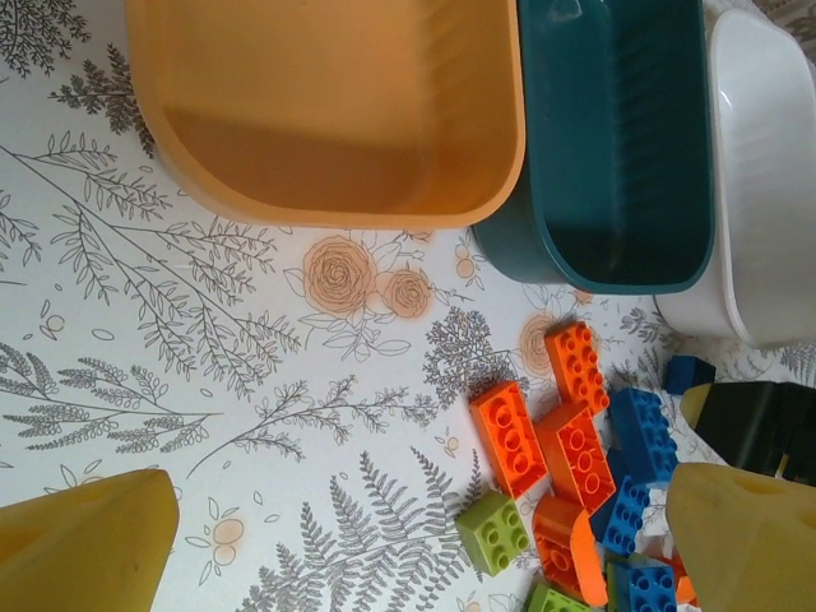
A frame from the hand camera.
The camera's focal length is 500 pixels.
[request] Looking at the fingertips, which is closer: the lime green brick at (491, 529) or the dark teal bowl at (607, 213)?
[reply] the lime green brick
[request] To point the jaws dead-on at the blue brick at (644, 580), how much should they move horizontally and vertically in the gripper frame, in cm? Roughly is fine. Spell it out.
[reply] right by fifteen centimetres, down by twenty-three centimetres
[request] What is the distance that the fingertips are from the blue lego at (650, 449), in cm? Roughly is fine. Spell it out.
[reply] twenty-eight centimetres
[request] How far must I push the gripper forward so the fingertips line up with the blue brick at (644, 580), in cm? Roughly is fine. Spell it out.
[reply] fourteen centimetres
